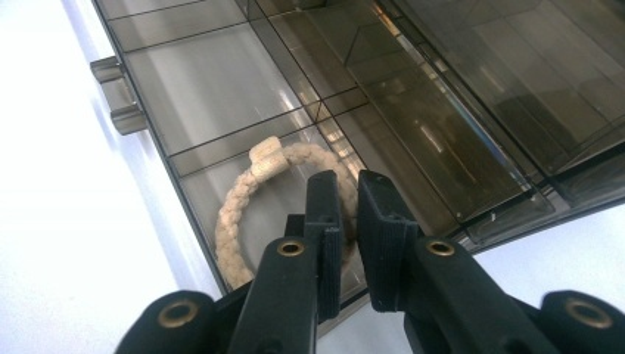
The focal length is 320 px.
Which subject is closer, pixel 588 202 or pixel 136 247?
pixel 588 202

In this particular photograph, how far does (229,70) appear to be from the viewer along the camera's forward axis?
0.518 ft

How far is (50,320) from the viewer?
0.332 feet

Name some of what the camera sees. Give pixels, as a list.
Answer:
- beige braided bracelet (236, 214)

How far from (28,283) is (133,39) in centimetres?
11.4

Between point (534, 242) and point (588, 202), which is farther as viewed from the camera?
point (534, 242)

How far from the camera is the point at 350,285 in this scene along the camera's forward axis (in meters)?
0.114

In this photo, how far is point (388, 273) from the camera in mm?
74

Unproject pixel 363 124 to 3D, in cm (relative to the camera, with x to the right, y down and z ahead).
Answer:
(2.5, -2.5, 15.6)

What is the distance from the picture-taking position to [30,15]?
5.92 inches

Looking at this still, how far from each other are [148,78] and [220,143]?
4.7cm

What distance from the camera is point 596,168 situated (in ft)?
0.214

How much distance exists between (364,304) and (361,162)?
0.060 m

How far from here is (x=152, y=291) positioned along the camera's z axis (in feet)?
0.364

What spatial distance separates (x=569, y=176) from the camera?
0.070 metres

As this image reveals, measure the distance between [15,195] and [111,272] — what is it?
0.046 metres

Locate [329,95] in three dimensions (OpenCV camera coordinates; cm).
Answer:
(0.9, -4.1, 16.0)

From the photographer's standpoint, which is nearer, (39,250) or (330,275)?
(330,275)
